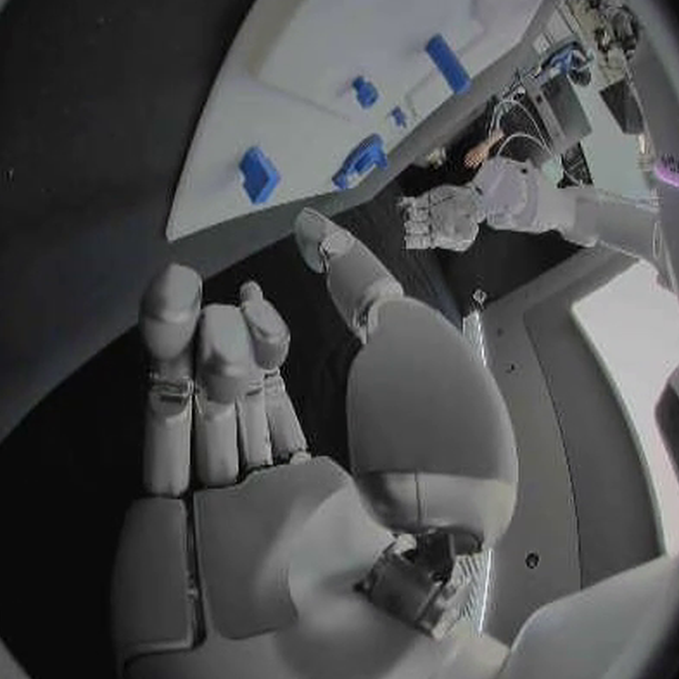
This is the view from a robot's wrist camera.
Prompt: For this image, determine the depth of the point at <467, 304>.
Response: Approximately 2986 mm.

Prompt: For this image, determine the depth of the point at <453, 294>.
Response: Approximately 2994 mm.

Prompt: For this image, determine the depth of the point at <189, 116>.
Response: Approximately 76 mm.

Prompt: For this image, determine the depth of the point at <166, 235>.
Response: Approximately 133 mm.

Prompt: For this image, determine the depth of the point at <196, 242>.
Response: Approximately 184 mm.

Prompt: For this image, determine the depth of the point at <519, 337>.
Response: Approximately 2193 mm.

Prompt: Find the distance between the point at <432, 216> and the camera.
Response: About 383 mm.

